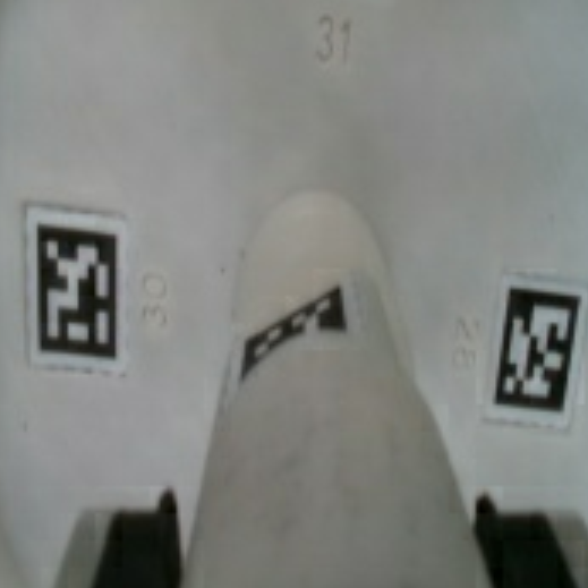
<question>I'm trying to tell which is farther from the camera, point (18, 59) or point (96, 440).</question>
<answer>point (96, 440)</answer>
<question>Tell me the distance from the viewpoint to point (59, 426).</question>
<answer>roughly 0.152 meters</answer>
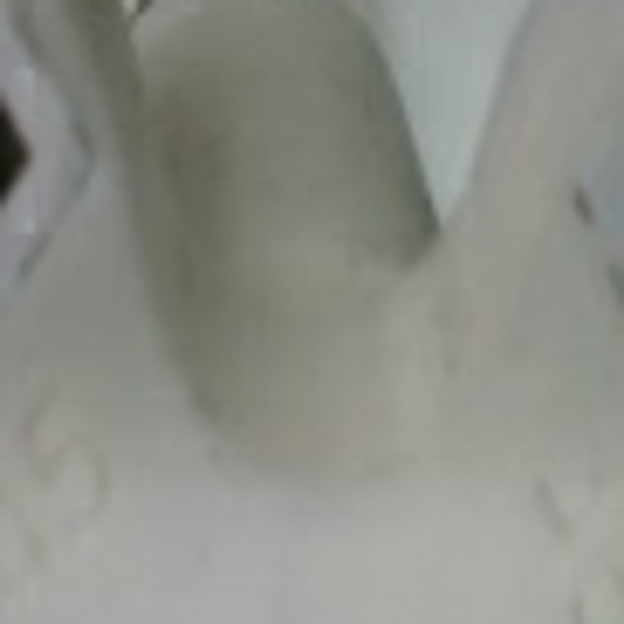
<question>I'm trying to tell which is farther from the camera, point (222, 51) or point (147, 442).</question>
<answer>point (222, 51)</answer>
<question>Tell me the distance from the viewpoint to point (106, 414).</question>
<answer>roughly 0.067 meters</answer>
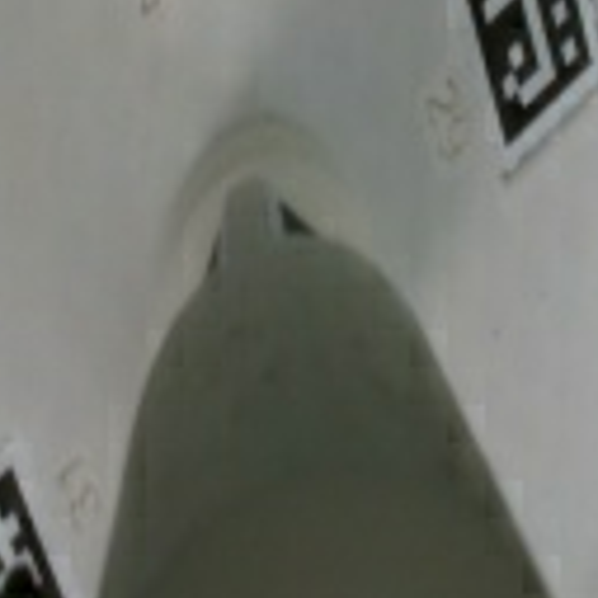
<question>Tell me the distance from the viewpoint to point (435, 2).</question>
<answer>roughly 0.147 meters</answer>
